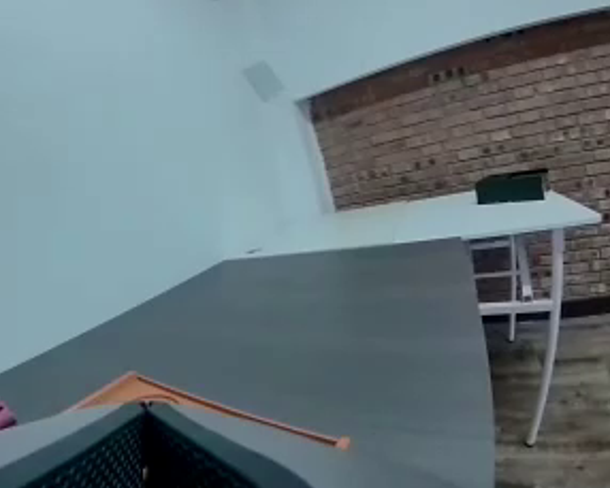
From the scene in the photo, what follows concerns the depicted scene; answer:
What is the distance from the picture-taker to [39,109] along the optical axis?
574 millimetres

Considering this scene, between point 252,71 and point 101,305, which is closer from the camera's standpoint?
point 101,305

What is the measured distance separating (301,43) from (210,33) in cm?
50.1

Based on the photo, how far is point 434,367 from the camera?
1.329ft

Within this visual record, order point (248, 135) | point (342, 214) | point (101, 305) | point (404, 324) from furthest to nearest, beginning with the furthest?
1. point (342, 214)
2. point (248, 135)
3. point (101, 305)
4. point (404, 324)

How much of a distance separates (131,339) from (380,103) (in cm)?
169.1

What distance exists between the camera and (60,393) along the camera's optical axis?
0.376 metres

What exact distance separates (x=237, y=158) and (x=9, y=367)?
3.925 feet

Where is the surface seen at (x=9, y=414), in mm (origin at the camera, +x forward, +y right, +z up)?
(287, -389, -257)

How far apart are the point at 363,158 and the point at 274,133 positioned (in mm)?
507

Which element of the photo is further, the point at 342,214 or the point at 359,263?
the point at 342,214

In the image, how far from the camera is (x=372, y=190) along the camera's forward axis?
1.899 m

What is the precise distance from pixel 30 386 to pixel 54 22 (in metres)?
0.983

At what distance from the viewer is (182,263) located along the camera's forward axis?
0.993 m

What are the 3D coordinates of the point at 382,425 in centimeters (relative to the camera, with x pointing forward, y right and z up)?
(32.2, 8.9, -17.6)

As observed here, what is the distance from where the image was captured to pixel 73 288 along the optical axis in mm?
621

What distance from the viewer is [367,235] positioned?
45.63 inches

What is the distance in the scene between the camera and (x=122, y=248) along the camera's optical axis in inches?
30.56

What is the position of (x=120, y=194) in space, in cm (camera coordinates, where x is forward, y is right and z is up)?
(78.9, -49.7, 14.6)

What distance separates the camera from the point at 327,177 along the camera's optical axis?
195.9 centimetres

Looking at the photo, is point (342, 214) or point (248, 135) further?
point (342, 214)

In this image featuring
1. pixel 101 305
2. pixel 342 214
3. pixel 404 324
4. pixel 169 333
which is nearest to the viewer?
pixel 404 324

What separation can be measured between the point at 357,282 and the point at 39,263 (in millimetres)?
716
